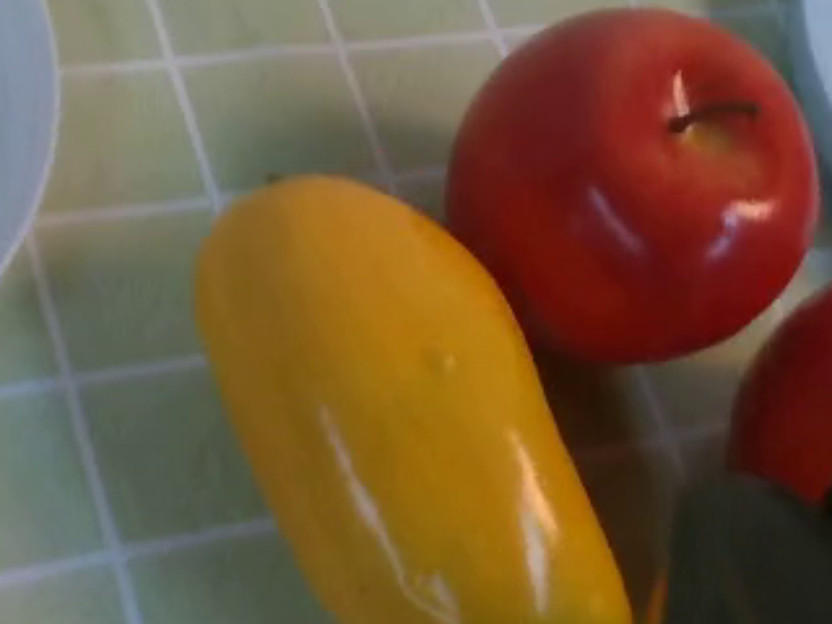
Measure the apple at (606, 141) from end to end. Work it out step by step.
Actual size ≈ 7.9 cm
Edge pixels: (530, 40), (745, 324)
Apparent size = √((745 − 530)² + (324 − 40)²) = 356 px
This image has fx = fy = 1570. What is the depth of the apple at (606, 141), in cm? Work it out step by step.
Distance = focal length × actual size / apparent size = 1570 × 7.9 / 356 = 34.8 cm
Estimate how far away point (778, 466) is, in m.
0.343
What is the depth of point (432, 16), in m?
0.432
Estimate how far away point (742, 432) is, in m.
0.360
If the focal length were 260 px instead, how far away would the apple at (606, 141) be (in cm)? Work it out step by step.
Distance = focal length × actual size / apparent size = 260 × 7.9 / 356 = 5.8 cm
